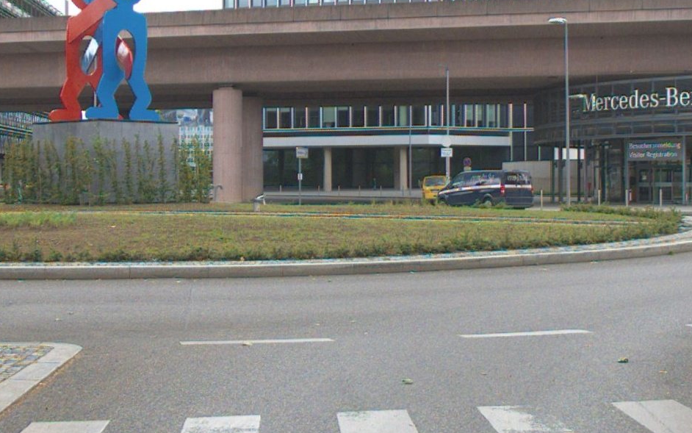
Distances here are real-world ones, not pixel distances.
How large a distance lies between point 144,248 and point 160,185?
15.8 meters

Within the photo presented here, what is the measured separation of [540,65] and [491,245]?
5380cm

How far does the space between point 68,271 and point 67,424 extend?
430 inches

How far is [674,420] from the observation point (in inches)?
307

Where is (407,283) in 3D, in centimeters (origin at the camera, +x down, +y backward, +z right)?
(95, -1790, 91)

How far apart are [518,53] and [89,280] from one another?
2367 inches

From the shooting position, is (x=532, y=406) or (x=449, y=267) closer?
(x=532, y=406)

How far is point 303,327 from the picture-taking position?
13.0 metres

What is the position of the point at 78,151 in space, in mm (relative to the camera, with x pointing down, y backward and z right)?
(-1743, -33465, -7605)

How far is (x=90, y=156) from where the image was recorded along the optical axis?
33.1 meters

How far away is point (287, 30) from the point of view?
243 feet

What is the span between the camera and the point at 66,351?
1083 centimetres

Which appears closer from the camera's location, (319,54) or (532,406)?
(532,406)

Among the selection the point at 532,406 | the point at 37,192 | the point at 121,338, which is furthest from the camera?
the point at 37,192

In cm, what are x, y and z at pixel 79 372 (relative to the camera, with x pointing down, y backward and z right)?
(122, -976, -220)

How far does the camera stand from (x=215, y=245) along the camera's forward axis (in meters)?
21.6

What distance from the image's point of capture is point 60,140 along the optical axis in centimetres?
3523

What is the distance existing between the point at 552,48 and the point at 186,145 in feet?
144

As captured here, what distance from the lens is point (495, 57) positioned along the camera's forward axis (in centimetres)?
7545

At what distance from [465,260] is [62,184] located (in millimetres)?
17515

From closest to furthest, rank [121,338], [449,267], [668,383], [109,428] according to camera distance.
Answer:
[109,428] < [668,383] < [121,338] < [449,267]

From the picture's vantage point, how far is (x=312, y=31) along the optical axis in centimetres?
7374

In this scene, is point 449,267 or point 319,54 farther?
point 319,54
